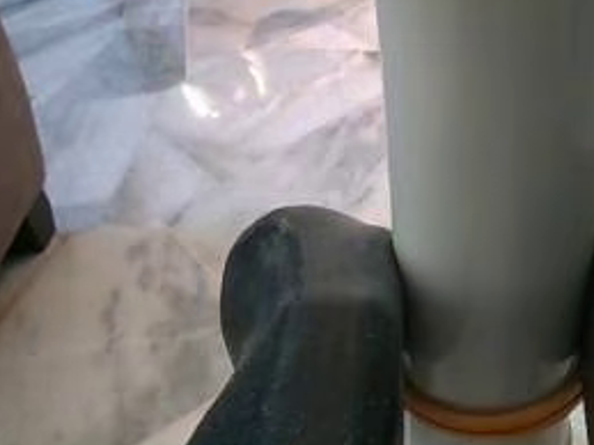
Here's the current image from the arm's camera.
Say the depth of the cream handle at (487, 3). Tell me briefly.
0.07 m from the camera.
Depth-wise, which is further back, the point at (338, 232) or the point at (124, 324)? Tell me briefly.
Looks like the point at (124, 324).
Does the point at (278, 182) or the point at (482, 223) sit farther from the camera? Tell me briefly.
The point at (278, 182), by depth.
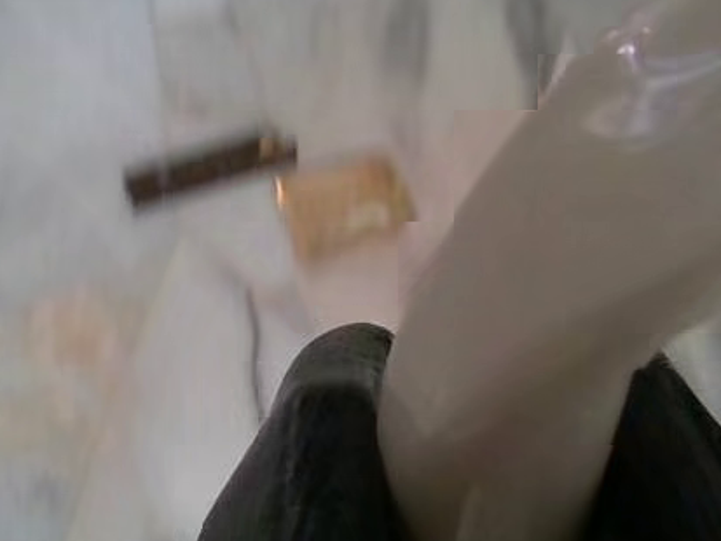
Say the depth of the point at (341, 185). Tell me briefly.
0.78 m from the camera.
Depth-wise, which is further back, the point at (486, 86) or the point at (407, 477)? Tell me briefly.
Looks like the point at (486, 86).
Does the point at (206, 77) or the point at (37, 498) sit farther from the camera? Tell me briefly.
The point at (206, 77), by depth.
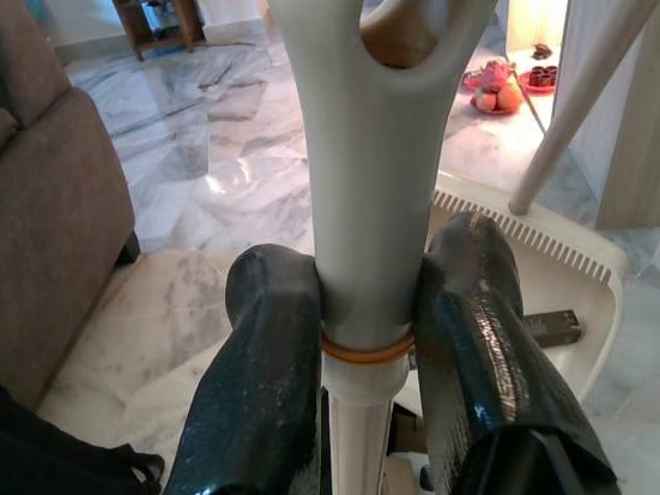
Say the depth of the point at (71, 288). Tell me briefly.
0.97 m from the camera.
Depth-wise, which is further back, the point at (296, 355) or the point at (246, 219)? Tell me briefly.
Looks like the point at (246, 219).
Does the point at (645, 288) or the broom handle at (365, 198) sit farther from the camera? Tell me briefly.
The point at (645, 288), by depth.
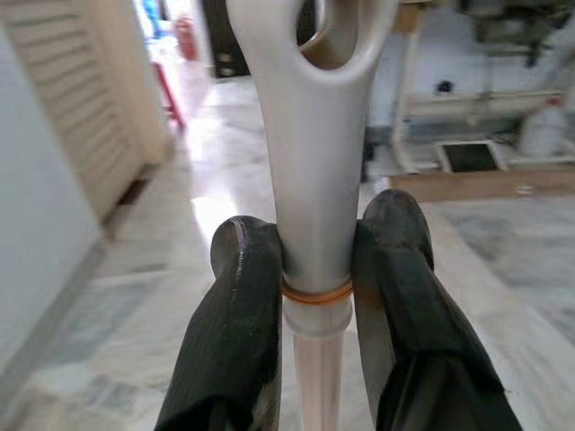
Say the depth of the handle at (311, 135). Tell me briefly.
0.07 m from the camera.
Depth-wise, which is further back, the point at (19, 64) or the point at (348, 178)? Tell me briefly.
Looks like the point at (19, 64).
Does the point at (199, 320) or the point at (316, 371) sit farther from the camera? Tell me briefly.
The point at (316, 371), by depth.
